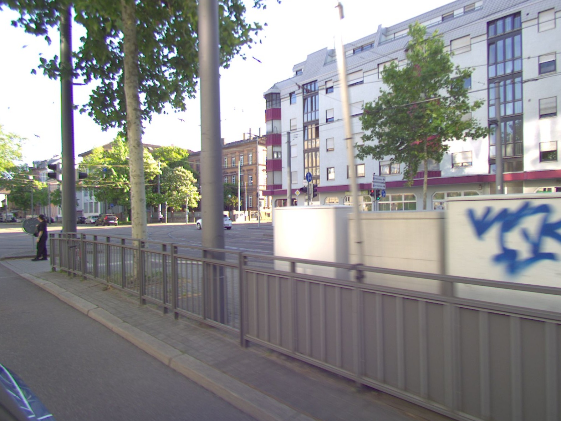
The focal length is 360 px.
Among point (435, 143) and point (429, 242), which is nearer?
point (429, 242)

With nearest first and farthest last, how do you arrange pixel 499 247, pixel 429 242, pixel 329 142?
pixel 499 247, pixel 429 242, pixel 329 142

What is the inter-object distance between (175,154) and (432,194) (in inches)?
2320

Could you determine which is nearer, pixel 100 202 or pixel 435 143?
pixel 435 143

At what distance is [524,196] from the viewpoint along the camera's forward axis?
2289 cm

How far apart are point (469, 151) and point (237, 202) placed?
5420cm

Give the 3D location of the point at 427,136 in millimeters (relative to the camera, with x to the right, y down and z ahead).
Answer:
(6612, -3254, 15746)

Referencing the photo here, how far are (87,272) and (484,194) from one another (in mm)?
25303

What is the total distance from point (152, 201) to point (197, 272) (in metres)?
52.8

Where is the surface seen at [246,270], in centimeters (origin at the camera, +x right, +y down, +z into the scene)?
(-94, 161, 991)

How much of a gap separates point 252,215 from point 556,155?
55115 mm

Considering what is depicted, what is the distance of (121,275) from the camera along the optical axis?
10.0m

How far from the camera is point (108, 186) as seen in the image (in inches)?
2683

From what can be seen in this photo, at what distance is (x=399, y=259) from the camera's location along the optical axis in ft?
8.65

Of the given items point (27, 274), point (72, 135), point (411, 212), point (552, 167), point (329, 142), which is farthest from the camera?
point (329, 142)

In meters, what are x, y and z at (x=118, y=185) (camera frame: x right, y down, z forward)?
(-24.61, -3.73, 55.44)

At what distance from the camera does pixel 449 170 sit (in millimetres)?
26293

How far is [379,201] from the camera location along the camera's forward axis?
87.3 ft

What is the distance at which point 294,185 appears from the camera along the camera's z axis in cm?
3782

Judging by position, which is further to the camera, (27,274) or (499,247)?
(27,274)

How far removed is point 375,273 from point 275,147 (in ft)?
101

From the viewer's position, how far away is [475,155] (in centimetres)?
2496

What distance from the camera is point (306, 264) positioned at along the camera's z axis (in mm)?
11865
